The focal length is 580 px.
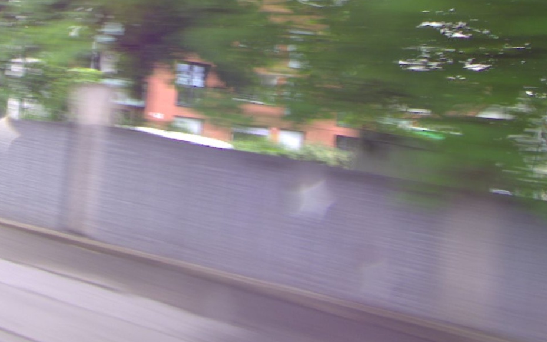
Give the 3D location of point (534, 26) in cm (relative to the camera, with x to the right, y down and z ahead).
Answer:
(163, -90, 400)

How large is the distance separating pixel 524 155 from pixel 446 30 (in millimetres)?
1190

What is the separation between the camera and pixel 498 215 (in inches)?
197

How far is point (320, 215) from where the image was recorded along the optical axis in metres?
5.41

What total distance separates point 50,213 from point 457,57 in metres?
4.40

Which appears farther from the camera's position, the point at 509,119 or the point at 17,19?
the point at 17,19

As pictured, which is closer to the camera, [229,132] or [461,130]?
[461,130]

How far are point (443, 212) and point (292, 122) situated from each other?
140 centimetres

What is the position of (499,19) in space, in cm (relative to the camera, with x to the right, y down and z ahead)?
(183, -122, 515)

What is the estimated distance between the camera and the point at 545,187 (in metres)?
4.33

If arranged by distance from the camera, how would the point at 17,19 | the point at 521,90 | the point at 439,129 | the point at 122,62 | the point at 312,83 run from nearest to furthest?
1. the point at 521,90
2. the point at 439,129
3. the point at 312,83
4. the point at 17,19
5. the point at 122,62

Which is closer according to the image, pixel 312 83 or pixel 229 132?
pixel 312 83

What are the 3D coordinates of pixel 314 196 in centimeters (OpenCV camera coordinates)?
(34, 22, 543)

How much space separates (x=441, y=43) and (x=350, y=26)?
0.69m

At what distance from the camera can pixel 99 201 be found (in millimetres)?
6136

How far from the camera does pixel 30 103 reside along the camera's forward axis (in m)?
7.66

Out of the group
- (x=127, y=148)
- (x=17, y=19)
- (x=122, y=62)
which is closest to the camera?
(x=127, y=148)

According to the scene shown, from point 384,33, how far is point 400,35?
298 millimetres

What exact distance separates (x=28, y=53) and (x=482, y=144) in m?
5.60

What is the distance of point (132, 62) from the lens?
860cm

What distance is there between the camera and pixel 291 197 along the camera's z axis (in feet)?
18.0

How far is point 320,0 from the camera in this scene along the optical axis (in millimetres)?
5716

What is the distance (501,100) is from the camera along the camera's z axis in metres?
4.43
